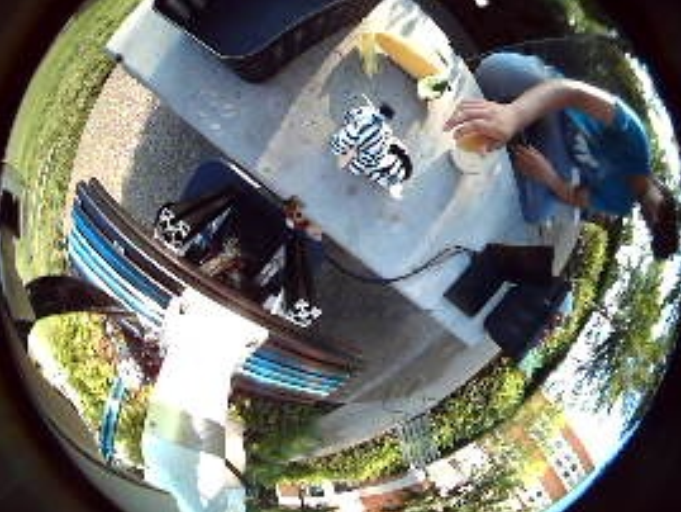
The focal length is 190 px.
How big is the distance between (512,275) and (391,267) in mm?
609

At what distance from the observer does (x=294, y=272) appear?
390 mm

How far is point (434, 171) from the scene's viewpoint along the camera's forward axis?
407 mm

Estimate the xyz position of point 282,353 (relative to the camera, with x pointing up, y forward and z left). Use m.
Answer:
(-0.157, 0.284, 0.092)

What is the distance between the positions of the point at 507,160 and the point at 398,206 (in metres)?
0.475

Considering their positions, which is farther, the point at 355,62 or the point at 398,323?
the point at 398,323

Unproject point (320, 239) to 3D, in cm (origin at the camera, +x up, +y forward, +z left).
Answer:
(5.1, 60.9, 6.5)

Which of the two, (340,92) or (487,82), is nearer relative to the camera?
(340,92)

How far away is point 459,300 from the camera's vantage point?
66.2cm

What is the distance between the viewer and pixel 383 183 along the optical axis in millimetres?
325

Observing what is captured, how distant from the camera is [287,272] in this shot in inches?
16.64

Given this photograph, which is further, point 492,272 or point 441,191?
point 492,272

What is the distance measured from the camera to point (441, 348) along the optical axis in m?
1.871

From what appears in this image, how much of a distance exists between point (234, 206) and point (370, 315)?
3.600ft

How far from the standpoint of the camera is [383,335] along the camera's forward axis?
1.444 metres

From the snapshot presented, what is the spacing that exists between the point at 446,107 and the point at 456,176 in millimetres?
180

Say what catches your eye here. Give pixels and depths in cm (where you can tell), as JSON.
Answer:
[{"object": "zebra toy", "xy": [373, 140], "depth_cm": 27.2}, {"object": "yellow toy", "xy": [403, 54]}, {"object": "grey table", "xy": [231, 110], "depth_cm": 25.5}, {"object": "dark container", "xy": [259, 8]}]

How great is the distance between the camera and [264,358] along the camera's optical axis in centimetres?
28.1
